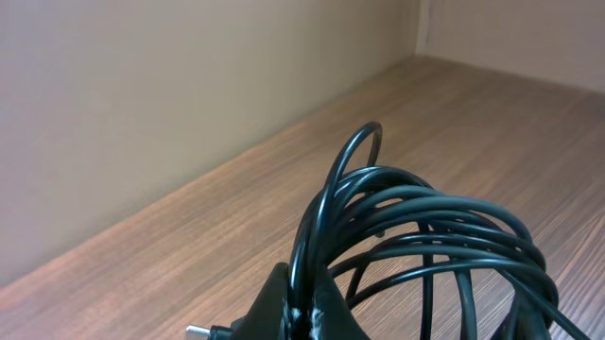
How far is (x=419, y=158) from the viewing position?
0.539 m

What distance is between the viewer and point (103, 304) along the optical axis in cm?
41.7

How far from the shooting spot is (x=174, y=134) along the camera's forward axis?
546mm

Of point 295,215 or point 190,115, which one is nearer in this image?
point 295,215

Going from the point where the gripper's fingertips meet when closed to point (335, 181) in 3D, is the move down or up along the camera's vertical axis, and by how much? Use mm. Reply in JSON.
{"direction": "up", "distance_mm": 30}

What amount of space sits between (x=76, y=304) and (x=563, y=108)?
0.884m

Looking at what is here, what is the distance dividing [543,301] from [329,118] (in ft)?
1.971

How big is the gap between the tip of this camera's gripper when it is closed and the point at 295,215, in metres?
0.390

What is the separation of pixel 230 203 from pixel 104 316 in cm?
23.2

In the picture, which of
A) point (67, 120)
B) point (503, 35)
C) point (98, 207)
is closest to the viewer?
point (67, 120)

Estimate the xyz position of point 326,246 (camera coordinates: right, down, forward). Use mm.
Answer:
(7, 24, 97)

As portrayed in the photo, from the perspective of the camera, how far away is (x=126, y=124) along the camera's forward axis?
49.0 centimetres

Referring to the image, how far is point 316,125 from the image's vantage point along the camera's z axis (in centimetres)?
67.3

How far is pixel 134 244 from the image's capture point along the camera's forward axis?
49.2cm

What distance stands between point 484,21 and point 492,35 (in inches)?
1.50

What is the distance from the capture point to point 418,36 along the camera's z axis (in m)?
0.842

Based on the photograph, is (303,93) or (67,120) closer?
(67,120)

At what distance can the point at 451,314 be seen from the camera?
337mm

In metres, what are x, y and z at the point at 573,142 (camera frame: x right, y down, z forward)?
(0.453, -0.048, 0.508)

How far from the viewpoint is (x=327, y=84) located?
0.723 metres

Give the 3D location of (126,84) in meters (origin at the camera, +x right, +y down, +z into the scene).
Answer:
(-0.270, -0.132, 0.464)

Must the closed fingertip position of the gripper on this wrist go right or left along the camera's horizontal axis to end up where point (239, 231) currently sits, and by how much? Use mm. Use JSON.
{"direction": "left", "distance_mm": 98}

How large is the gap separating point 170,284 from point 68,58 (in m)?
0.337

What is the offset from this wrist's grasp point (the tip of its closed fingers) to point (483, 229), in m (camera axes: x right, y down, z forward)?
(0.064, -0.013, 0.012)

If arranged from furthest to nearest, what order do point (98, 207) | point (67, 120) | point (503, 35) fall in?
point (503, 35) → point (98, 207) → point (67, 120)

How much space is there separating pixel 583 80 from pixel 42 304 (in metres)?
1.020

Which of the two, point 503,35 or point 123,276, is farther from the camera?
point 503,35
